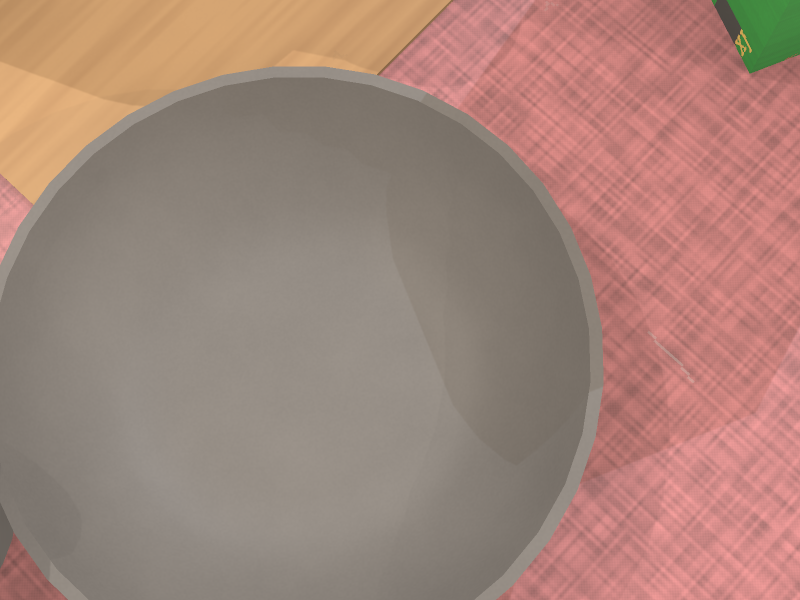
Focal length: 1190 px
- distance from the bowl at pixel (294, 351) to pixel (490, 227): 59 millimetres
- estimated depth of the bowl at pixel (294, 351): 306 millimetres
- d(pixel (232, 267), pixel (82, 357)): 45 millimetres
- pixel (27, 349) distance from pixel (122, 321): 26 millimetres
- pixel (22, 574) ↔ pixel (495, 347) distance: 132 millimetres
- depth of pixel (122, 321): 305 millimetres
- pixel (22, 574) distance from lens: 299 millimetres
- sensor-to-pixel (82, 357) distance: 298 millimetres
